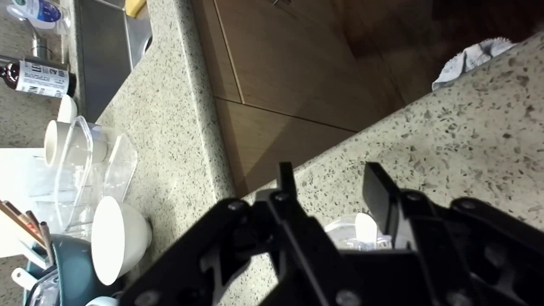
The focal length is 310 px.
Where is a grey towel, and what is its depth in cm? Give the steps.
Location: (469, 59)
Endpoints: (438, 76), (505, 38)
Apparent size = sqrt((505 - 438)**2 + (76 - 38)**2) = 77 px
True size ~ 6.9 cm
Distance = focal length * true size / apparent size = 310 * 6.9 / 77 = 27.8 cm
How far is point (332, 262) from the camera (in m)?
0.081
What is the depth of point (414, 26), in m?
1.094
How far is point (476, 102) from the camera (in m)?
0.206
